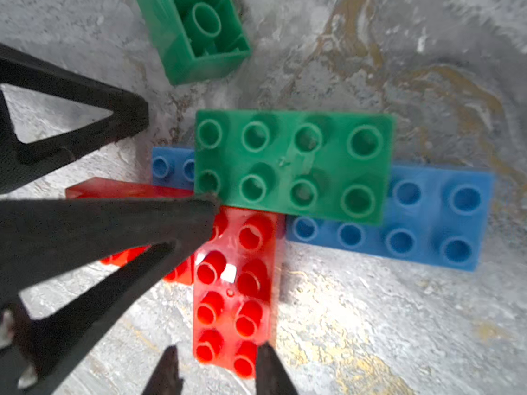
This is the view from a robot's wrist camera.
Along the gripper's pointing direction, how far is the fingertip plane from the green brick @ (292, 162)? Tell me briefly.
The green brick @ (292, 162): 1.1 inches.
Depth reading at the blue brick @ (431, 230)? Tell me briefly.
Depth: 4.0 inches.
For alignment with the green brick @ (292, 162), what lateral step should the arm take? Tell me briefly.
Looks like 0.8 inches right.
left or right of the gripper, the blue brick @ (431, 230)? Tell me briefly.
Right!
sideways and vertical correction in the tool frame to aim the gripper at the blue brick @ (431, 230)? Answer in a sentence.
Go 2.6 inches right and 1.2 inches up.
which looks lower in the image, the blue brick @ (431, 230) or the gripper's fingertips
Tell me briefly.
In the image, the gripper's fingertips appear lower than the blue brick @ (431, 230).
